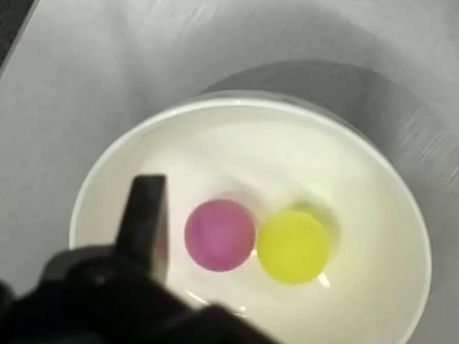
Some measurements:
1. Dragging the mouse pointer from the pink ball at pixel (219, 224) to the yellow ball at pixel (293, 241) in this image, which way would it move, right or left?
Right.
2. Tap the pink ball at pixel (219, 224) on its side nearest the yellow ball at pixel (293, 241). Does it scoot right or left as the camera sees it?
Left.
